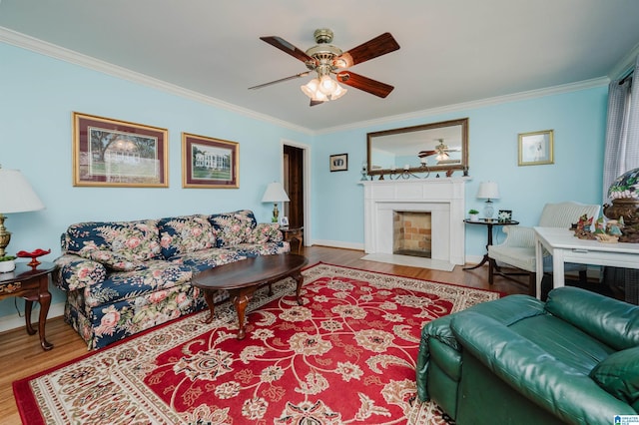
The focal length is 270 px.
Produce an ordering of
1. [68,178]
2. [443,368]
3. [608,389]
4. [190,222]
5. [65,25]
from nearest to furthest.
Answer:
[608,389], [443,368], [65,25], [68,178], [190,222]

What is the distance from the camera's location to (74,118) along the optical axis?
2639mm

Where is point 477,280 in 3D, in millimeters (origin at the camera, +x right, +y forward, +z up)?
(2029, 3412, -877)

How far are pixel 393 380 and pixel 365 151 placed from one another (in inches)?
166

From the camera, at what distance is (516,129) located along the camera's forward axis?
3.86 metres

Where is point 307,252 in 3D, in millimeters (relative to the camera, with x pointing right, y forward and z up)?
(-244, 5203, -791)

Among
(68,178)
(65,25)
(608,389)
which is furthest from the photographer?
(68,178)

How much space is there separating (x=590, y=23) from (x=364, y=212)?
362 cm

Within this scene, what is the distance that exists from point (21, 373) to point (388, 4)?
359 cm

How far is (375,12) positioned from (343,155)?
340cm

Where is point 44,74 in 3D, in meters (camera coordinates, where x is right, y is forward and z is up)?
(-2.55, 2.47, 1.28)

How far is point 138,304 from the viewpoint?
219cm

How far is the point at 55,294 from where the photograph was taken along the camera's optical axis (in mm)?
2557

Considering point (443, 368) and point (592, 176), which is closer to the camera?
point (443, 368)

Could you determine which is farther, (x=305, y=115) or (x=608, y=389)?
(x=305, y=115)

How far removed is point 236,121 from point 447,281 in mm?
3863

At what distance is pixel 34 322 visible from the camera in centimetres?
239

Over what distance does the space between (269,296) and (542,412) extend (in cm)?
242

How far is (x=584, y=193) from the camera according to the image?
352cm

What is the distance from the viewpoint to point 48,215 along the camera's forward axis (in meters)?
2.52

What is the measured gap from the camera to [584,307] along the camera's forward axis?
1.32 meters

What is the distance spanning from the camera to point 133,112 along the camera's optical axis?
3068mm
